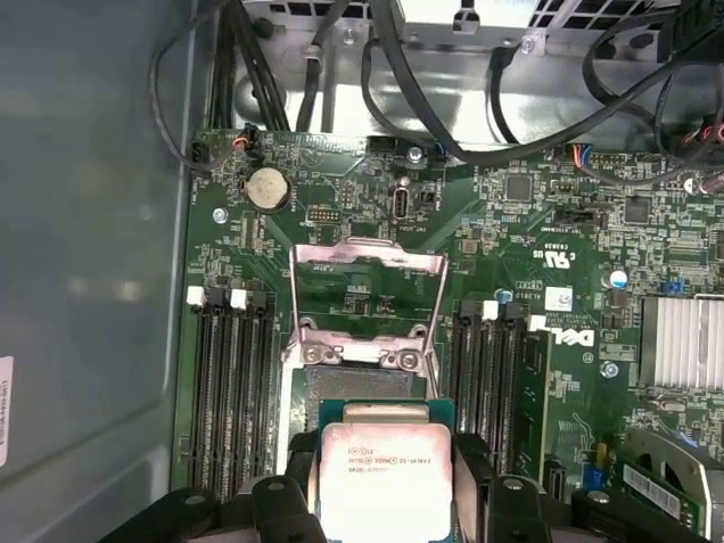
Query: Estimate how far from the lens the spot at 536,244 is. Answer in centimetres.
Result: 22.1 cm.
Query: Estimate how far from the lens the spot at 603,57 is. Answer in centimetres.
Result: 23.7 cm.
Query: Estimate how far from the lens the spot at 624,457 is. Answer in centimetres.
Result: 19.0 cm.
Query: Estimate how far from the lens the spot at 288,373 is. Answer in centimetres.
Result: 22.0 cm.
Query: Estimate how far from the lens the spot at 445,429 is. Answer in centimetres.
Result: 14.2 cm.
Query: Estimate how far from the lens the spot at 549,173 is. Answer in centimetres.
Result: 22.2 cm.
